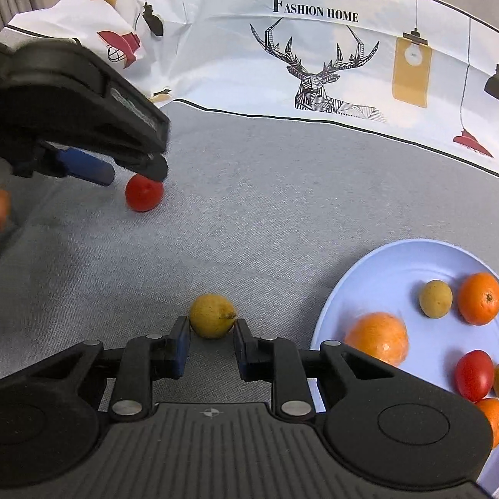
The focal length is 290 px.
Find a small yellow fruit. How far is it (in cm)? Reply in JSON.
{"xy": [213, 316], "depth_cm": 14.3}
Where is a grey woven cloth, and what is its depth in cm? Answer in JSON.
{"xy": [253, 199], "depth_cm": 23.5}
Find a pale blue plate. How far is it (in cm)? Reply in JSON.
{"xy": [387, 261], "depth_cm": 17.1}
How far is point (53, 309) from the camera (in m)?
0.192
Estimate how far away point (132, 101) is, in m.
0.102
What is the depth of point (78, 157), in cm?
17.5
